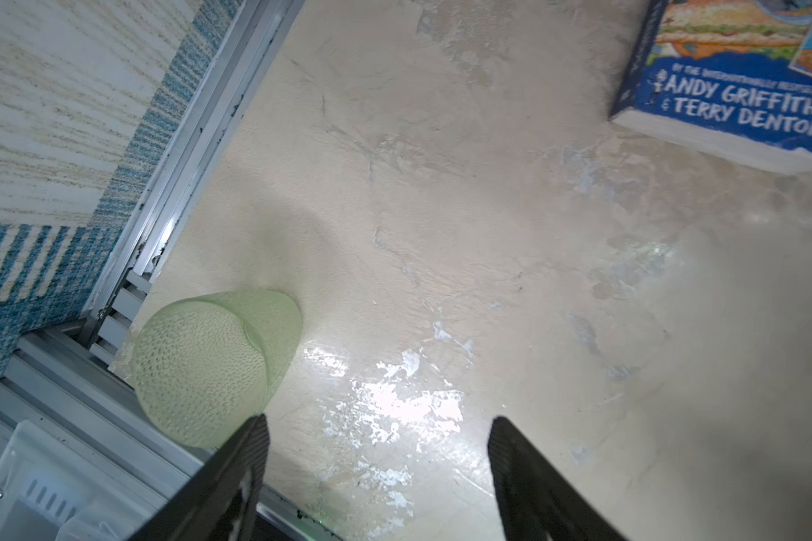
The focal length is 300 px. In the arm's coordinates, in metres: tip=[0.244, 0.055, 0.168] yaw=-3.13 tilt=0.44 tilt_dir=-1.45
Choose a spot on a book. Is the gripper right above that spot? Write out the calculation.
Book: at (723, 89)
Going straight down, the gripper lands at: (383, 321)
Error right in the picture ≈ 0.225 m
Error up in the picture ≈ 0.152 m
Picture right, in the arm's axes = (cos(yaw), sin(yaw)) = (cos(-3.13), sin(-3.13)) = (-1.000, -0.012)
Picture up, in the arm's axes = (-sin(yaw), cos(yaw)) = (0.012, -1.000)
Move = error right * picture right + error up * picture up = 0.225 * (-1.000, -0.012) + 0.152 * (0.012, -1.000) = (-0.223, -0.155) m
New position = tip + move = (0.244, 0.055) + (-0.223, -0.155) = (0.021, -0.100) m
Length of the move = sqrt((-0.223)^2 + (-0.155)^2) = 0.272 m
Lined up (within 0.02 m)? 0.272 >= 0.02, so no
